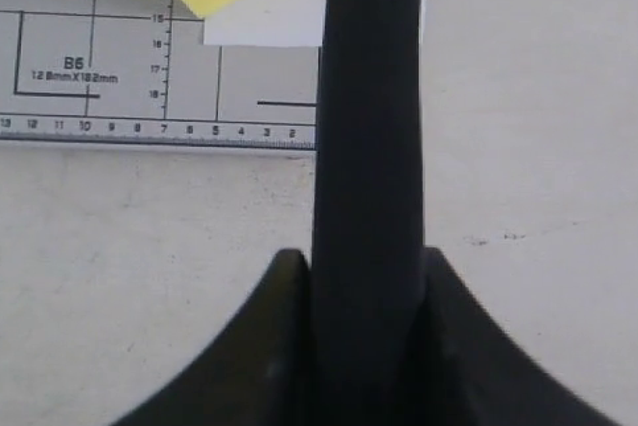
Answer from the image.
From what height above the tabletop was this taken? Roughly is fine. 12 inches
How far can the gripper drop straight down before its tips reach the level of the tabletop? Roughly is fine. 7 inches
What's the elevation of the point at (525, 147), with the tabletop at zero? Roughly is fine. 0 inches
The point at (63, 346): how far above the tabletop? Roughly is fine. 0 inches
